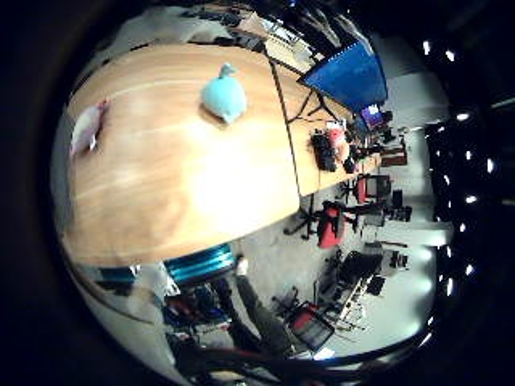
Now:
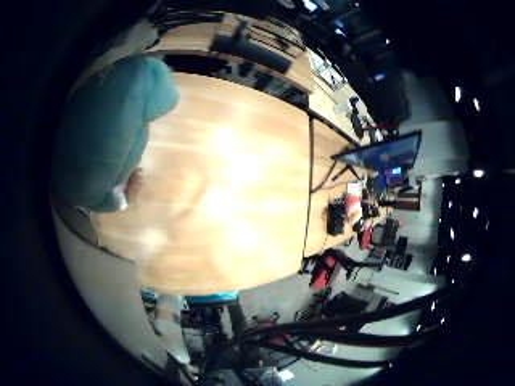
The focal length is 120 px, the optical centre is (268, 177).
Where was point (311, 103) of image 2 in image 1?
[270, 51]
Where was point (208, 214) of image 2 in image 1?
[173, 137]
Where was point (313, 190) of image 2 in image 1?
[289, 120]
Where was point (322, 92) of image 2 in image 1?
[281, 46]
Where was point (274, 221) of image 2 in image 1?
[251, 141]
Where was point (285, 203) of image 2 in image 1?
[259, 124]
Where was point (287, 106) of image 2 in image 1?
[244, 50]
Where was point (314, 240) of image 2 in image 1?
[306, 176]
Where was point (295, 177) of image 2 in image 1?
[264, 101]
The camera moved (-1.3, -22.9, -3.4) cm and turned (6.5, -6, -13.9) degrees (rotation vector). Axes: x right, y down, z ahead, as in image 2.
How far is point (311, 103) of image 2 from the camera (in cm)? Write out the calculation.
Match in image 1: (270, 51)
Lens distortion: too large to triangulate
Depth by eye ≈ 60.6 cm
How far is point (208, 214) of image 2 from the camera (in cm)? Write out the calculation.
Match in image 1: (173, 137)
Lens distortion: too large to triangulate
Depth by eye ≈ 31.2 cm
